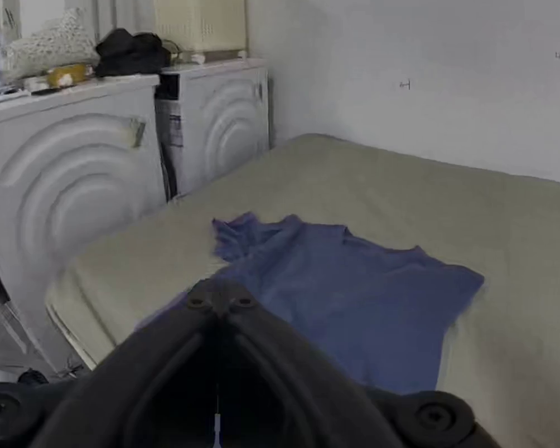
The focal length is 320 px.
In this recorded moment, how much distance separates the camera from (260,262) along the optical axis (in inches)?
23.91

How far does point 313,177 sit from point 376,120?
1.670 ft

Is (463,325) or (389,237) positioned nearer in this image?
(463,325)

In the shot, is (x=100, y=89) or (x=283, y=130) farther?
(x=283, y=130)

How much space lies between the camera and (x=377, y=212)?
31.12 inches

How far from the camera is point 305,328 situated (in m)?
0.481

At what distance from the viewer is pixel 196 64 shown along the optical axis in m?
1.016

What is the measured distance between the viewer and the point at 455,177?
99.6 cm

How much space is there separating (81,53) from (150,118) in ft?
1.017

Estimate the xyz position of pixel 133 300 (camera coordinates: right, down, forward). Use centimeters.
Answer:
(-25.0, 14.6, 51.7)

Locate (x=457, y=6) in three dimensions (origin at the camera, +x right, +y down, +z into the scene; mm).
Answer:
(709, -741, 881)

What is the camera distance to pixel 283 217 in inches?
30.33

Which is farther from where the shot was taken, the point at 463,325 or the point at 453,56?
the point at 453,56

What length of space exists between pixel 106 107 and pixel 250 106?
2.208ft

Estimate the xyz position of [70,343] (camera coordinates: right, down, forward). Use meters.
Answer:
(-0.359, 0.240, 0.472)

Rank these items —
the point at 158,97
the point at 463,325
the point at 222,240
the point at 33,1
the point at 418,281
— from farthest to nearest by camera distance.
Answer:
the point at 33,1, the point at 158,97, the point at 222,240, the point at 418,281, the point at 463,325

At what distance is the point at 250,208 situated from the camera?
0.804m

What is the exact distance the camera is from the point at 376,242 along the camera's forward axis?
68.2 centimetres

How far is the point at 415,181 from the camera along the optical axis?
97.1 cm

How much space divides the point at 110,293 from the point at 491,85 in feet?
4.469

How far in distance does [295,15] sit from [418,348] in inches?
52.43

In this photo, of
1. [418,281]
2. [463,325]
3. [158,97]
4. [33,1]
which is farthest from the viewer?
[33,1]

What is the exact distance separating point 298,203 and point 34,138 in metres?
0.660
